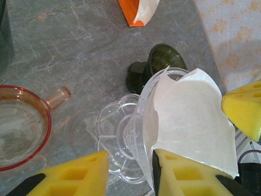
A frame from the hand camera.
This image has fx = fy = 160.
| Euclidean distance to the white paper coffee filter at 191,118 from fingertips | 8.0cm |
